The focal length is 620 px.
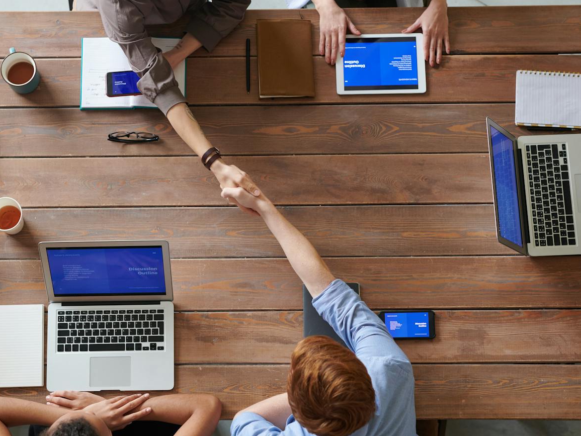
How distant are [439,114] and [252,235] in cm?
70

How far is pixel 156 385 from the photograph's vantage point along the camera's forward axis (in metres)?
1.75

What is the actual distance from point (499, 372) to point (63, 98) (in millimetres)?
1555

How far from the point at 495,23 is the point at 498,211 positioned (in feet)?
2.06

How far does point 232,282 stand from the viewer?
1.83 m

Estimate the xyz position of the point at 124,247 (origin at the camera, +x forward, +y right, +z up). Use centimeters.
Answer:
(159, -43, -8)

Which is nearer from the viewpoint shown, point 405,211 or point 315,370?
point 315,370

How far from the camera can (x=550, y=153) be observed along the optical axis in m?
1.97

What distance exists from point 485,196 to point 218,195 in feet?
2.66

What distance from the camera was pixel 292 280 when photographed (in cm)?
184

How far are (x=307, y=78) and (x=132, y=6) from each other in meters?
0.57

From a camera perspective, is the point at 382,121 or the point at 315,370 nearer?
the point at 315,370

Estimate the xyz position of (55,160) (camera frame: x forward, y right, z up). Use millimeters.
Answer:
(1872, -728, 179)

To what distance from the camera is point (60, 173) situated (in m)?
1.86

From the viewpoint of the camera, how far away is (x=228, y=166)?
183 cm

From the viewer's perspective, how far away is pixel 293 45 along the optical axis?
2.00m

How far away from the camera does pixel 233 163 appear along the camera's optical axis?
1.92 m

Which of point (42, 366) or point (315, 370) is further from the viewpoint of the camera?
point (42, 366)

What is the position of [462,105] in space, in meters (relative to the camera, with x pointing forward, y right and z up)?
(2.01, 0.54, 0.35)

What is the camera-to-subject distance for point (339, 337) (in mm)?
1767

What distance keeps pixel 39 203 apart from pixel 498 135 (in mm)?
1414
